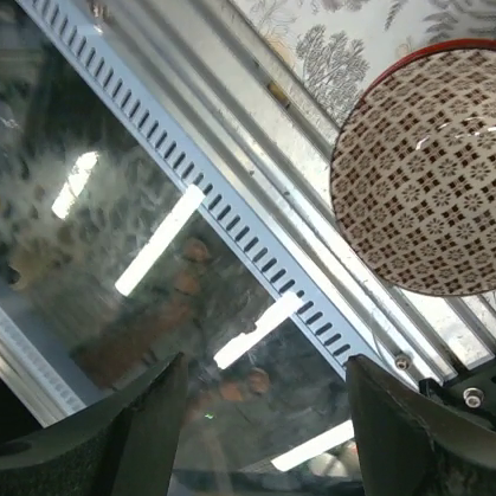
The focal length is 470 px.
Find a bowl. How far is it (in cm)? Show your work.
Position in the image: (462, 172)
Opposite edges: (459, 40), (459, 296)
Apparent span = 296 - 40 = 256 px
Actual span ~ 11.8 cm
Distance = focal length * actual span / apparent span = 470 * 11.8 / 256 = 21.7 cm
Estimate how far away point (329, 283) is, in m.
0.35
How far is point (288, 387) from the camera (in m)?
0.41
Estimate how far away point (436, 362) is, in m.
0.34
